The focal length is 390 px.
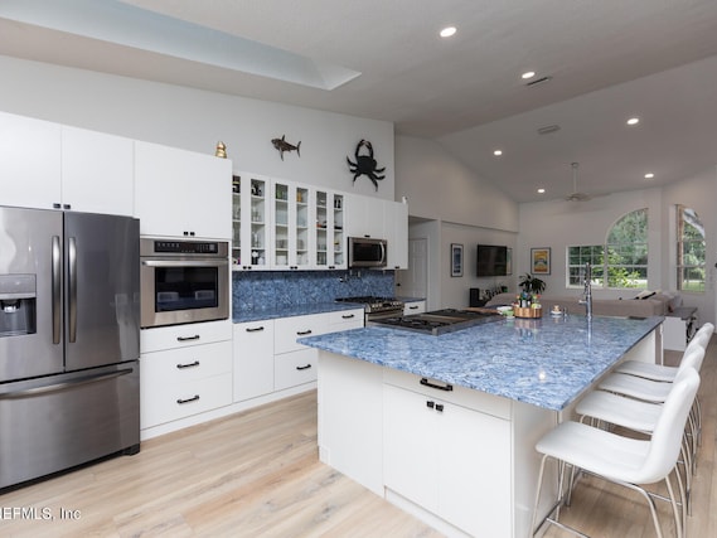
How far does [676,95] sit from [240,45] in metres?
5.58

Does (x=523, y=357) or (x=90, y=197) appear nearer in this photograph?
(x=523, y=357)

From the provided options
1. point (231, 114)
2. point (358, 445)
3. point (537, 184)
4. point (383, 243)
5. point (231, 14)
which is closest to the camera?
point (358, 445)

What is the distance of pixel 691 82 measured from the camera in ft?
16.7

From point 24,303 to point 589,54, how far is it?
17.0 ft

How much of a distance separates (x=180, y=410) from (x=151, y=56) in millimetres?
2766

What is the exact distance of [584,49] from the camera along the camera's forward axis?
3.88 metres

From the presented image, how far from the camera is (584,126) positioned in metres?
6.27

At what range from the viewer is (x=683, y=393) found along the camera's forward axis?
1.37 meters

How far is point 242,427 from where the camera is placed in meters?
3.00

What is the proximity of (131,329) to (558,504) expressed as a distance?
2.67m

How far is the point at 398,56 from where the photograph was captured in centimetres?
347

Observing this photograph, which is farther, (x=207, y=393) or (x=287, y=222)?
(x=287, y=222)

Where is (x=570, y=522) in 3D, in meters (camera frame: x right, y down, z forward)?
(1.05, 1.26, 1.99)

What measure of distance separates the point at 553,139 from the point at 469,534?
6.66 meters

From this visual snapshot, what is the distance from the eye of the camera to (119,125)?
10.6ft

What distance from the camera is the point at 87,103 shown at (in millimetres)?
3054

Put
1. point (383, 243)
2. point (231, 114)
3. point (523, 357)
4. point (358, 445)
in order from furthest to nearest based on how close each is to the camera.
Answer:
point (383, 243)
point (231, 114)
point (358, 445)
point (523, 357)

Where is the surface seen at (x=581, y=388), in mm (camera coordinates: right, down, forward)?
(788, 425, 1421)

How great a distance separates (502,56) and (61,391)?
4403 mm

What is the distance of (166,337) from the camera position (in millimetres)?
2833

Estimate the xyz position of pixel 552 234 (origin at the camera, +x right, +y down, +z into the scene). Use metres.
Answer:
(4.86, -0.85, 10.04)

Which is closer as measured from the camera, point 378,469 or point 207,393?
point 378,469
